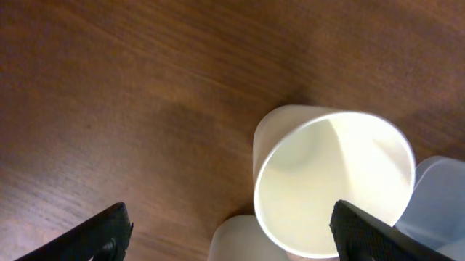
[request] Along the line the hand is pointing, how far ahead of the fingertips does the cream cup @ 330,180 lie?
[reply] 6.0 cm
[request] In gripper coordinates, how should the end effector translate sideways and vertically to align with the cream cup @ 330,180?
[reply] right 6.8 cm / down 3.0 cm
